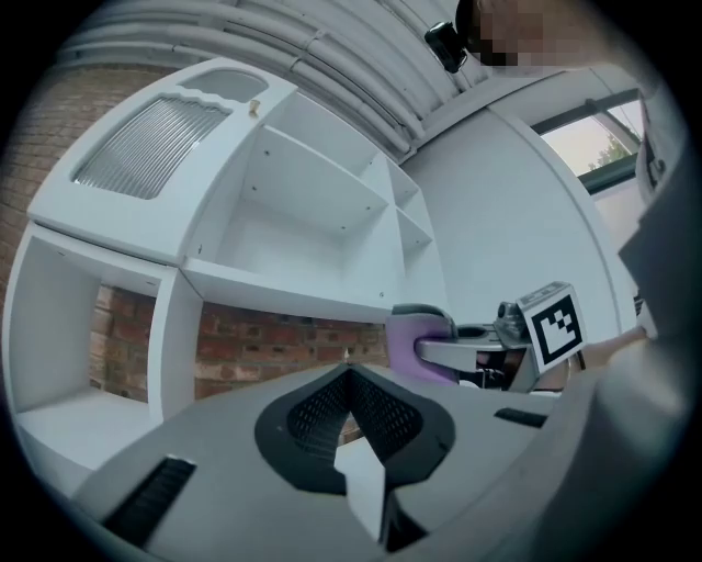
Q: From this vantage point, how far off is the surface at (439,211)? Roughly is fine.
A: about 98 cm
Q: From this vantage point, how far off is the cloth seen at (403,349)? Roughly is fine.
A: about 21 cm
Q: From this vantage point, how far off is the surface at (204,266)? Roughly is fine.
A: about 15 cm
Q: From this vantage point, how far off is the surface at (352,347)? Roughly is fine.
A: about 64 cm
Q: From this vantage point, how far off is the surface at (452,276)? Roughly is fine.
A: about 85 cm
